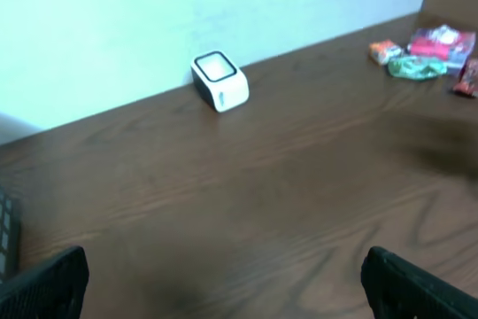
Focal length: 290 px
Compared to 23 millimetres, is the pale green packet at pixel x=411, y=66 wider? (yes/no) yes
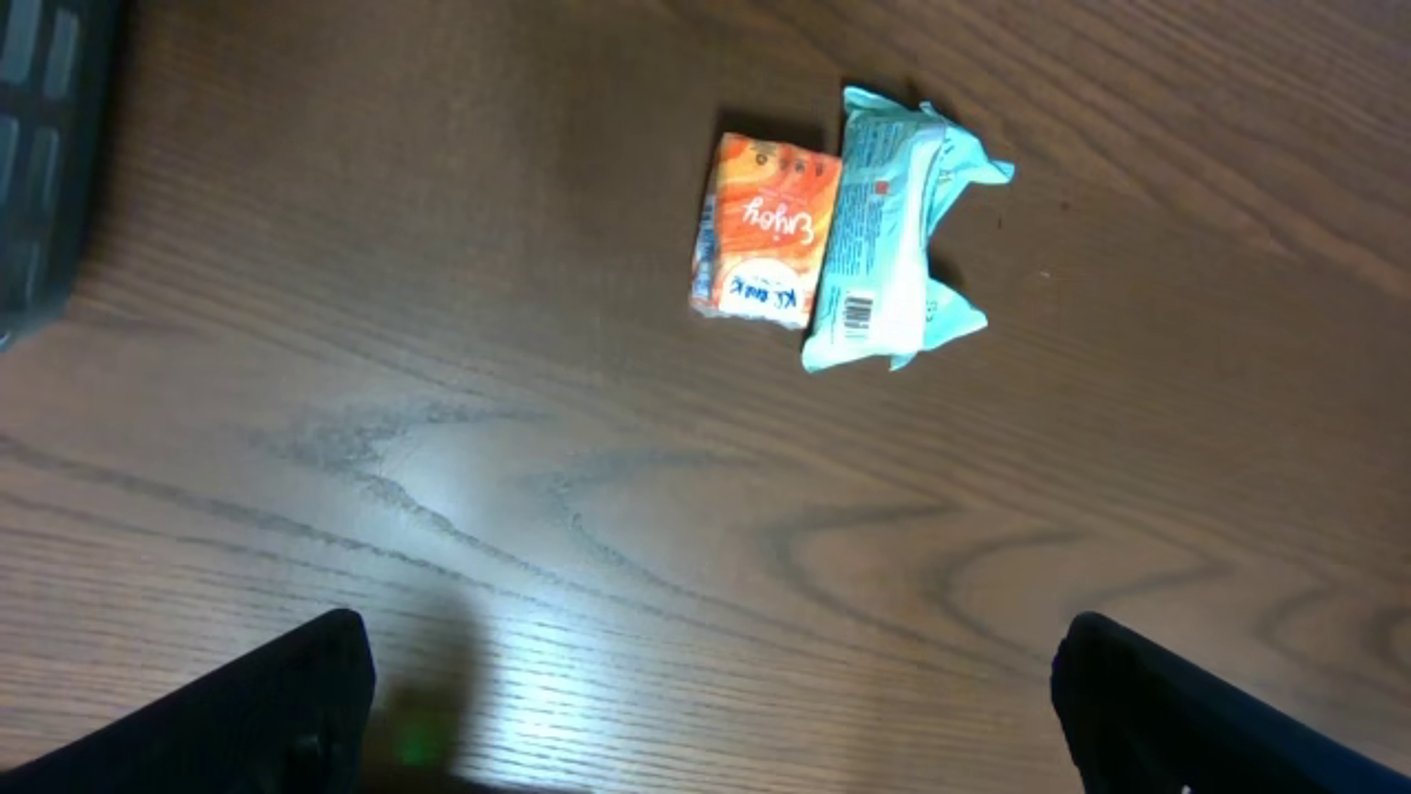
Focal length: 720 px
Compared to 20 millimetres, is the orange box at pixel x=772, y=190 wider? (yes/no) yes
